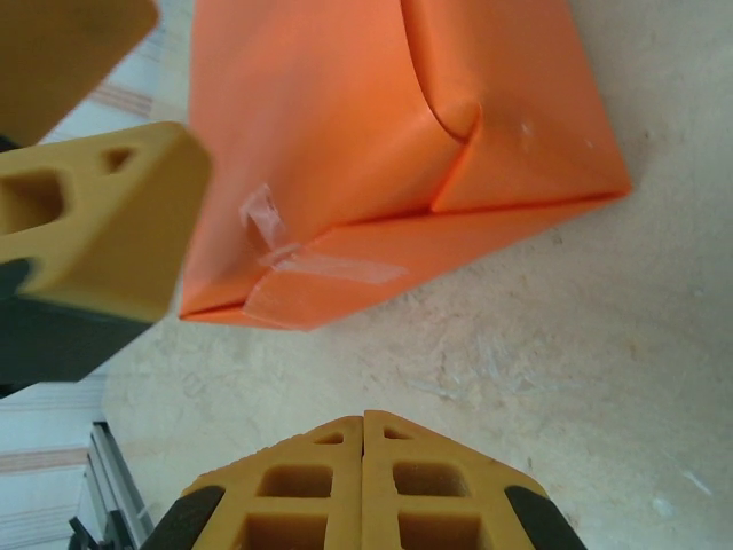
(1) How far is the paper seen at (389, 127) from the surface at (194, 257)?
[A] 15in
[B] 4in
[C] 8in
Solution: [B]
(2) How far is the surface at (489, 178) from the surface at (108, 408)?
[A] 43in
[B] 26in
Solution: [B]
(3) How far is the surface at (86, 472) from the surface at (523, 319)?
[A] 30in
[B] 9in
[C] 16in
[D] 54in
Solution: [A]
(4) How far is the surface at (691, 527) from the surface at (113, 392)?
[A] 13in
[B] 98in
[C] 25in
[D] 50in
Solution: [C]
